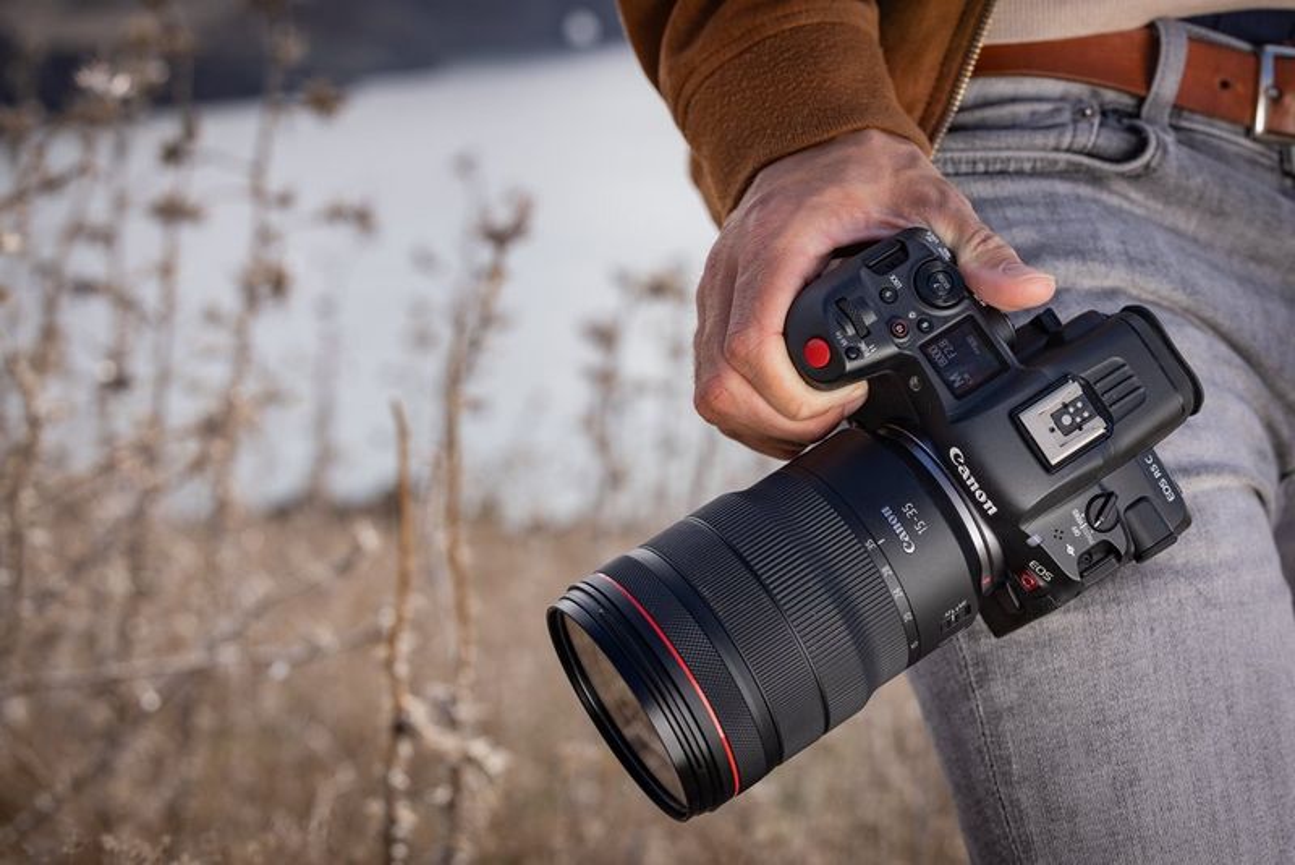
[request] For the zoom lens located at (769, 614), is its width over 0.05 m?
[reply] Yes.
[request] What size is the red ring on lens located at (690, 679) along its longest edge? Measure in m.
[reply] 0.088 m.
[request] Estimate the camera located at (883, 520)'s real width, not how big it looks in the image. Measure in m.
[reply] 0.130 m.
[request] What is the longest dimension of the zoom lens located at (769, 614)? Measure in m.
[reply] 0.150 m.
